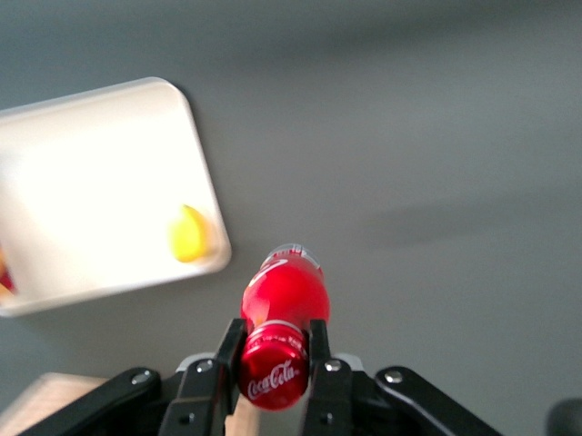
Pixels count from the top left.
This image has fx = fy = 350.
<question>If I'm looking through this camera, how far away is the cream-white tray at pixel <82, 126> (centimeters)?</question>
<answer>45.0</answer>
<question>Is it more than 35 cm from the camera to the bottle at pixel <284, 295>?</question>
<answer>No.</answer>
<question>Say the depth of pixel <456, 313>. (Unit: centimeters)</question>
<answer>53.3</answer>
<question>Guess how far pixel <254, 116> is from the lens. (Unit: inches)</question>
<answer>17.9</answer>
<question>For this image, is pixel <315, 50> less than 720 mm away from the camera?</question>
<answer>Yes.</answer>
